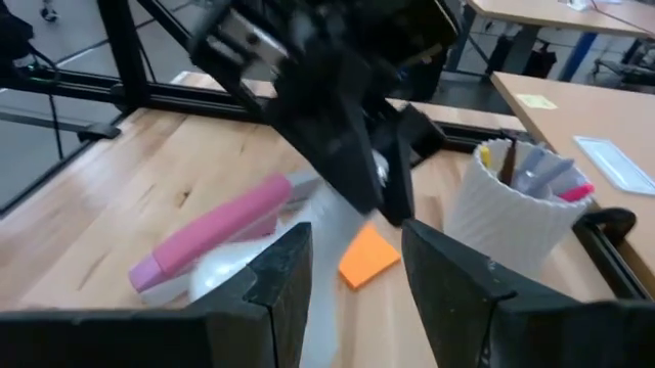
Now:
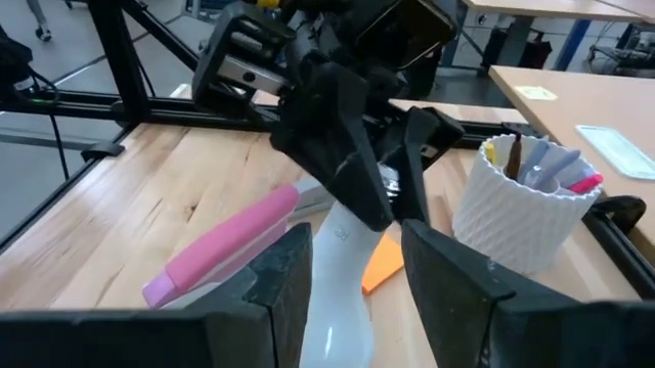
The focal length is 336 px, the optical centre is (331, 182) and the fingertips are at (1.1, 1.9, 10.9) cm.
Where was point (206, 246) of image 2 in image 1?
[195, 233]
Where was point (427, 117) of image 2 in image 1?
[419, 117]
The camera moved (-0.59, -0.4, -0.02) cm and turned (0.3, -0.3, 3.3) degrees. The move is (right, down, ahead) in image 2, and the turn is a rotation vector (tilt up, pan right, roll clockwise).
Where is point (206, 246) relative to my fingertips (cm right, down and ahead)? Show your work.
In image 1: (195, 233)
Lens distortion: small
Without the rotation = (195, 233) rotated by (-0.3, 0.3, -3.3) degrees = (200, 242)
Shift in x = 200 - 206 = -6 px, too small to triangulate
Depth by eye ≈ 31.8 cm
Right of the camera = (x - centre x) · depth / focal length = (206 - 331) · 31.8 / 336 = -11.8 cm
Down from the camera = (y - centre y) · depth / focal length = (246 - 182) · 31.8 / 336 = 6.1 cm
From the fingertips = (right, down, depth) - fingertips = (-11.8, 6.1, 31.8) - (1.1, 1.9, 10.9) = (-12.9, 4.2, 20.9) cm
Between the fingers? no
